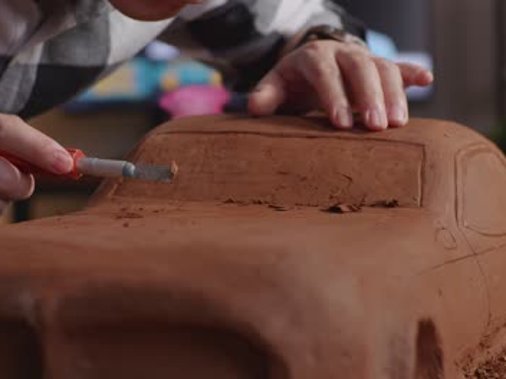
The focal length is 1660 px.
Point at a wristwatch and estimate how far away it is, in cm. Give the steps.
Position in the image: (329, 36)
Edge pixels: (304, 35), (364, 42)
Size in the image = √((364 - 304)² + (42 - 35)²) = 60 px
Real size ≈ 6.0 cm
Distance from the camera = focal length · real size / size in the image = 1660 · 6.0 / 60 = 166.0 cm
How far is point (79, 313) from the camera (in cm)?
109.5
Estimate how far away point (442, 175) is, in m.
1.329
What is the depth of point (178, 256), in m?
1.116
